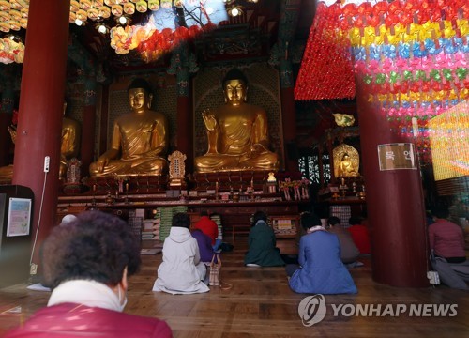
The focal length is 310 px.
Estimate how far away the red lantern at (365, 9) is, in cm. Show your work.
Edges: (357, 8), (372, 8)
True span: about 17.7 cm
Span in pixels = 372 - 357 = 15 px
Depth = focal length * true span / span in pixels = 310 * 17.7 / 15 = 365.8 cm
